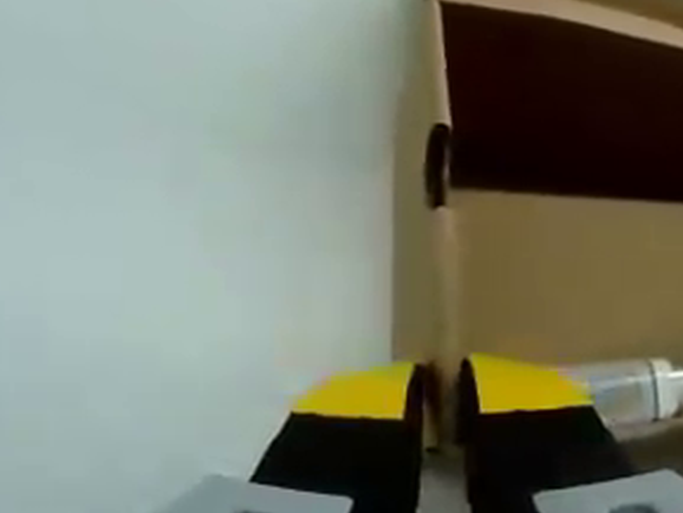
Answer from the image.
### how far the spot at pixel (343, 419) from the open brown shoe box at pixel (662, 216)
22.6 cm

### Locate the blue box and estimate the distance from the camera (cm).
I can't answer that: there isn't a blue box in the photo.

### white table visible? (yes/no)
yes

